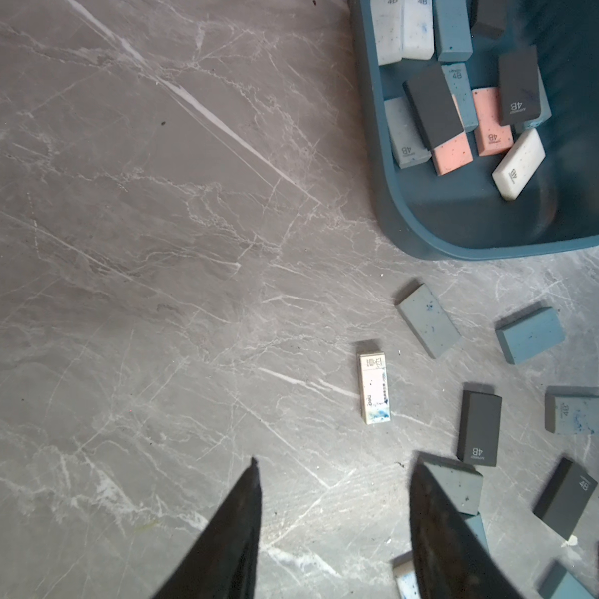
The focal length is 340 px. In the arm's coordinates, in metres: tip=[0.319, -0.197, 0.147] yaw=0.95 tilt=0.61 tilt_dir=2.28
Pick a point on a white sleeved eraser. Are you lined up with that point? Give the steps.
White sleeved eraser: pixel (374, 388)
Spot straight below the gripper: (307, 400)
Gap right in the image ≈ 0.043 m
Gap up in the image ≈ 0.007 m
Image right, in the arm's axes = (cos(yaw), sin(yaw)) = (cos(0.95), sin(0.95)) = (0.582, 0.813)
Image up, in the arm's axes = (-sin(yaw), cos(yaw)) = (-0.813, 0.582)
Move = gap right × image right + gap up × image up = 0.043 × (0.582, 0.813) + 0.007 × (-0.813, 0.582) = (0.019, 0.039) m
Goal = tip + move = (0.319, -0.197) + (0.019, 0.039) = (0.338, -0.158) m
Length of the move = √(0.019² + 0.039²) = 0.043 m
Lined up (within 0.02 m)? 0.043 ≥ 0.02, so no
